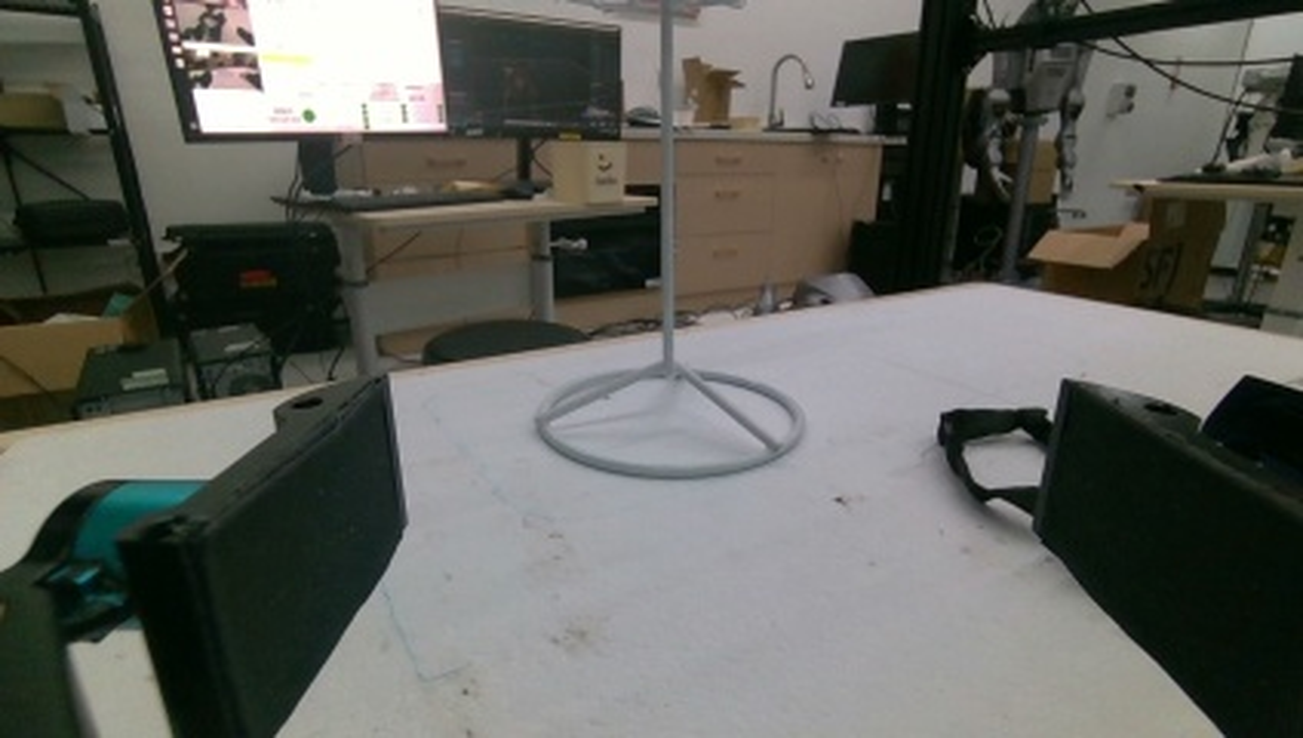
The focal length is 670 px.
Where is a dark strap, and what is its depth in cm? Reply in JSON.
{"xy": [966, 422], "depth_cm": 31.7}
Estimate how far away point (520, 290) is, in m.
2.101
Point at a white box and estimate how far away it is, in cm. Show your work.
Pixel: (585, 161)
Edge pixels: (554, 172), (625, 172)
Span in pixels = 625 - 554 = 71 px
Physical span ≈ 17.6 cm
Depth = focal length × physical span / span in pixels = 670 × 17.6 / 71 = 166.1 cm
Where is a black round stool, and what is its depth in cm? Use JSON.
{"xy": [487, 339], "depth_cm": 128.2}
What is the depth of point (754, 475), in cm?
29.2
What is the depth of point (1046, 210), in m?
3.510
